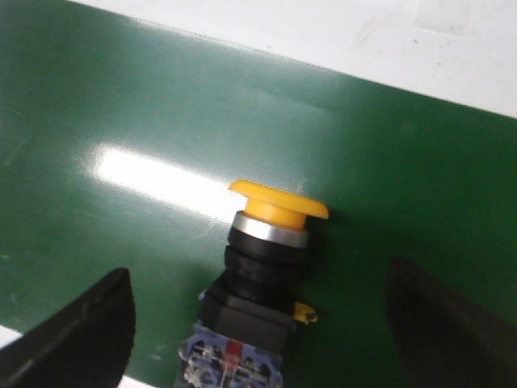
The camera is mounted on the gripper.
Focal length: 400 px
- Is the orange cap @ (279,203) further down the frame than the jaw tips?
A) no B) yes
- A
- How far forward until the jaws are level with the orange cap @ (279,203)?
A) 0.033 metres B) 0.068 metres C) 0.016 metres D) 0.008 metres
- A
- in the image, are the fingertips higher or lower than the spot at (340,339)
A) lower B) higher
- B
